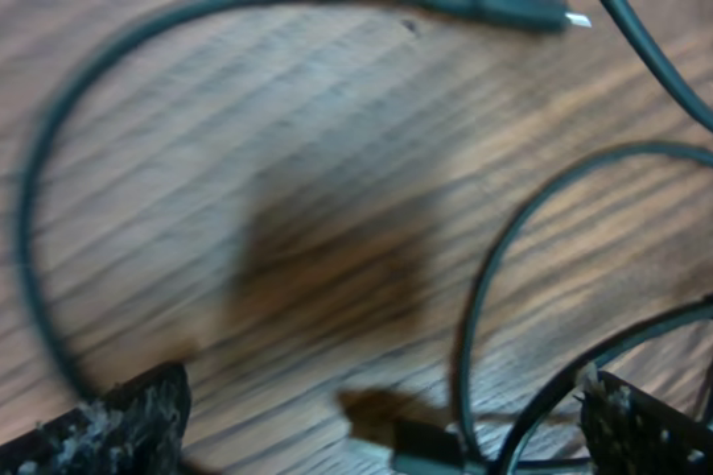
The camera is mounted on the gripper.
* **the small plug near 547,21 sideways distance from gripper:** Right by 4.2 cm
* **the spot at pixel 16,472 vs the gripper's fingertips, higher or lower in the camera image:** Lower
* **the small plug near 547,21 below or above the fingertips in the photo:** Above
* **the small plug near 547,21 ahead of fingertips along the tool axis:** 5.5 cm
